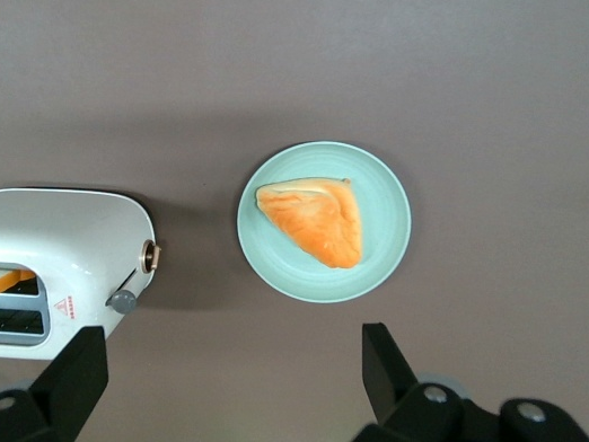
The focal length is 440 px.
Question: Would the cream-white rounded two-slot toaster have to move leftward in the picture to reach its centre?
Answer: No

Question: If someone blew on the cream-white rounded two-slot toaster from the side facing the middle of the photo, which way would it drift in the image, right or left?
Answer: Left

